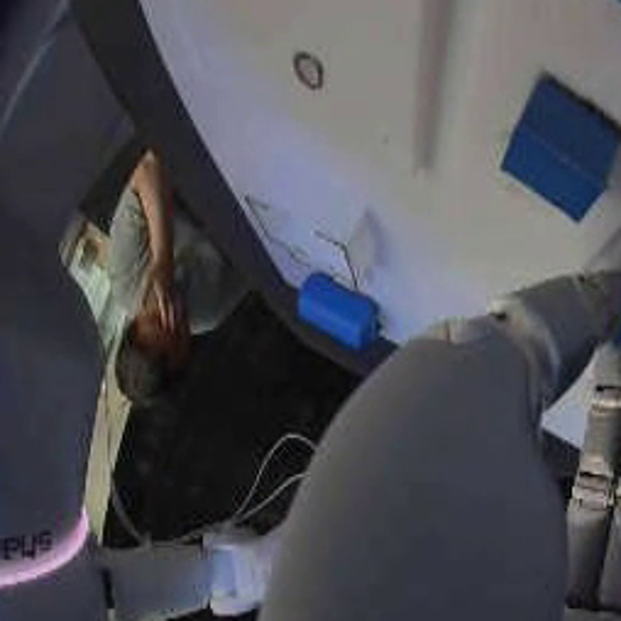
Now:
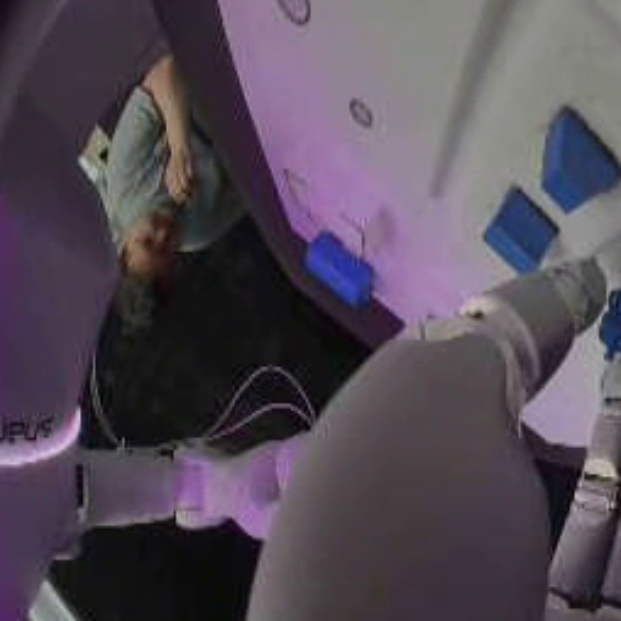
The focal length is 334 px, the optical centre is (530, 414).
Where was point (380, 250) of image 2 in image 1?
[374, 271]
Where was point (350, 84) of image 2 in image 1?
[290, 35]
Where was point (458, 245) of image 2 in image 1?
[467, 225]
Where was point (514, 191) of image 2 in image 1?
[543, 84]
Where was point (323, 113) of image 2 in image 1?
[271, 100]
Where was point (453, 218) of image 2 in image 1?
[454, 185]
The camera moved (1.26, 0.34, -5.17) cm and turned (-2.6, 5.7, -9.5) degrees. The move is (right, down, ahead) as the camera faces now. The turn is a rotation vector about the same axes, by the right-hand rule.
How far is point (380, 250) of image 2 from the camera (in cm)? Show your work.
Match in image 1: (374, 271)
Lens distortion: too large to triangulate
Depth ≈ 22.6 cm
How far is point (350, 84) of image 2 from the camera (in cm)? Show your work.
Match in image 1: (290, 35)
Lens distortion: too large to triangulate
Depth ≈ 9.8 cm
